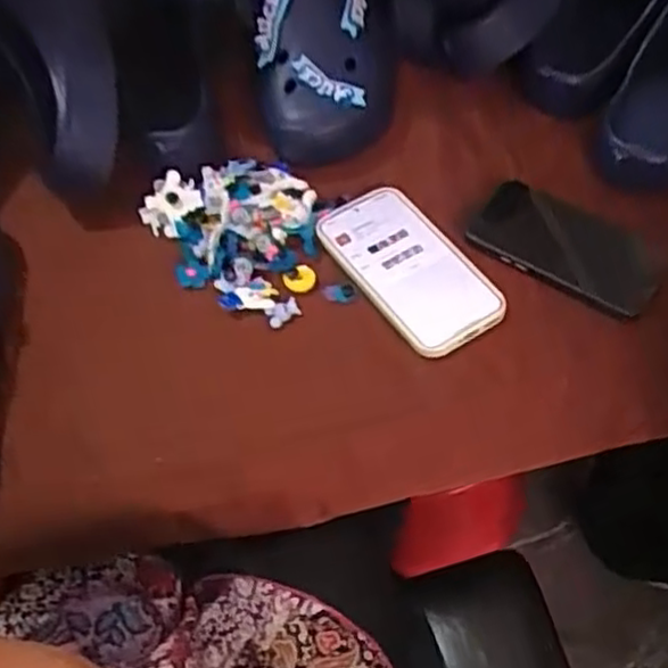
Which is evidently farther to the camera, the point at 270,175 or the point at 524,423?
the point at 270,175

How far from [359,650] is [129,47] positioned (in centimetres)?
63.8

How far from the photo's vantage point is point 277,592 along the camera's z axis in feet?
1.85

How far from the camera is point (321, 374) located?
0.57m

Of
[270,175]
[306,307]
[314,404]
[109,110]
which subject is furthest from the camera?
[109,110]

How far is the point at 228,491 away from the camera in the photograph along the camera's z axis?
1.826 feet

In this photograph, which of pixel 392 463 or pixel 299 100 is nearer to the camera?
pixel 392 463

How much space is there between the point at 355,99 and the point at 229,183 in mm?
130

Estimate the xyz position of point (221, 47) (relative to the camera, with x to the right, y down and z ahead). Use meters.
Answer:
(-0.103, -0.273, 0.834)

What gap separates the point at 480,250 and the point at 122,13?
1.376 feet

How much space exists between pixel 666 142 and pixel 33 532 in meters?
0.60

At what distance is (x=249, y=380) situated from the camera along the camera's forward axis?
580 mm

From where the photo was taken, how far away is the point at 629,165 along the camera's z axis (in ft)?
2.18

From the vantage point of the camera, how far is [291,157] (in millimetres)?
738

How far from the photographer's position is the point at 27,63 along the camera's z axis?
2.420 ft

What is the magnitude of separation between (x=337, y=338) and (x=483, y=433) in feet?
0.44

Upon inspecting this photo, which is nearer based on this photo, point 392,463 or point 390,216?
point 392,463

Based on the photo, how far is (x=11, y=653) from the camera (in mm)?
328

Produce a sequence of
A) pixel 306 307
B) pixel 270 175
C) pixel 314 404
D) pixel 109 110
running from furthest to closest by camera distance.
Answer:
pixel 109 110 → pixel 270 175 → pixel 306 307 → pixel 314 404

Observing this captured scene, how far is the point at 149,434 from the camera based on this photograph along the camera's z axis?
0.57 m

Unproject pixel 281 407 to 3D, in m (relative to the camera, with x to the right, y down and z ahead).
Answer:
(-0.035, 0.055, 0.556)

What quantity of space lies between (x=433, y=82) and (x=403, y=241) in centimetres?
17.0

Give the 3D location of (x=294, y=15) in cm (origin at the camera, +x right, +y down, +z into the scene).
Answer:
(-2.7, -26.2, 71.0)
